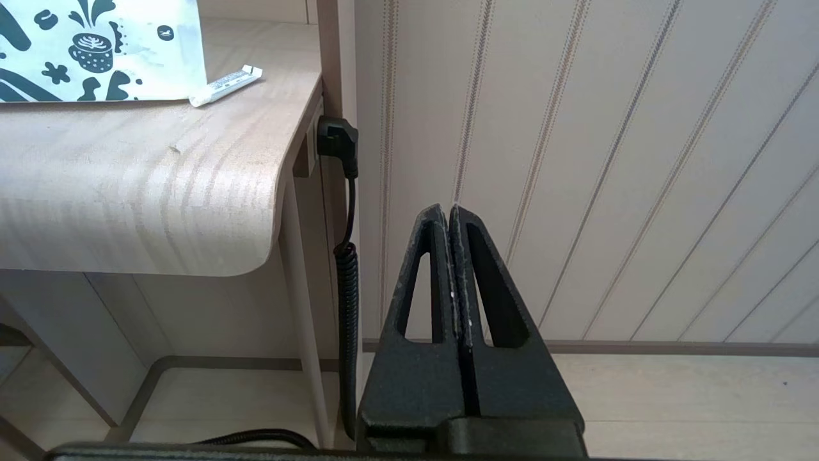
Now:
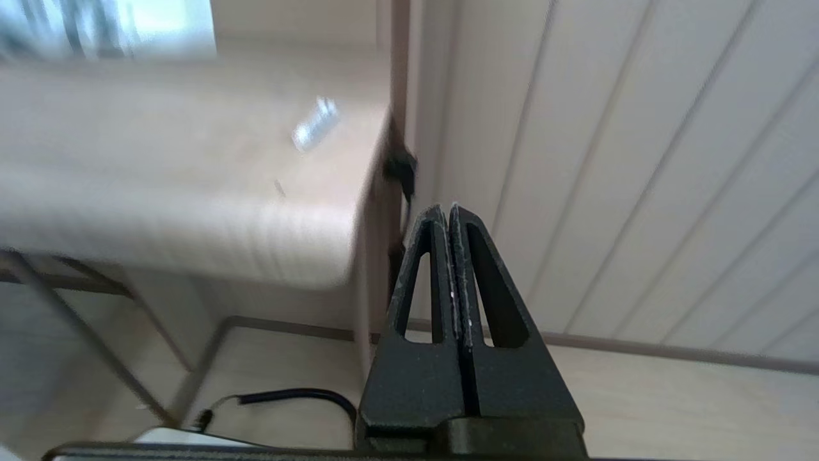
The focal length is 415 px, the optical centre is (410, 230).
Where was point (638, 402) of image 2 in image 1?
[615, 404]
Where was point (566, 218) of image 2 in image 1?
[525, 210]
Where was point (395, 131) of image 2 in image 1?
[329, 101]
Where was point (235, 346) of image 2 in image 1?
[169, 390]
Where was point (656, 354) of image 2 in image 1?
[626, 352]
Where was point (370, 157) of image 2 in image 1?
[296, 117]
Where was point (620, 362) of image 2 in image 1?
[592, 364]
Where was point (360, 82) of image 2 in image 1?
[287, 54]
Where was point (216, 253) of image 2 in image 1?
[88, 238]
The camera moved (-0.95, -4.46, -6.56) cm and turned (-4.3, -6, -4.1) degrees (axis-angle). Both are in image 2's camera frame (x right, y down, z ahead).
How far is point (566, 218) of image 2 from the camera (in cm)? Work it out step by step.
Same point in image 1: (525, 210)
Lens distortion: small
With the camera's turn undone = (525, 210) rotated by (4.3, 6, 4.1) degrees = (577, 188)
Disparity in y = 188 − 218 = -30 px
Pixels from centre = 188 − 230 = -42 px
Depth = (focal length × move down − pixels from centre × move ahead) / disparity = (415 × (-4.46) − (-42) × (-6.56)) / (-30) = (-1850.9 − 275.52) / (-30) = -2126.42 / (-30) = 70.9 cm
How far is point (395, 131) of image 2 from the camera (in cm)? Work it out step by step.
Same point in image 1: (329, 101)
Lens distortion: small
With the camera's turn undone = (329, 101) rotated by (4.3, 6, 4.1) degrees = (382, 64)
Disparity in y = 64 − 131 = -67 px
Pixels from centre = 64 − 230 = -166 px
Depth = (focal length × move down − pixels from centre × move ahead) / disparity = (415 × (-4.46) − (-166) × (-6.56)) / (-67) = (-1850.9 − 1088.96) / (-67) = -2939.86 / (-67) = 43.9 cm
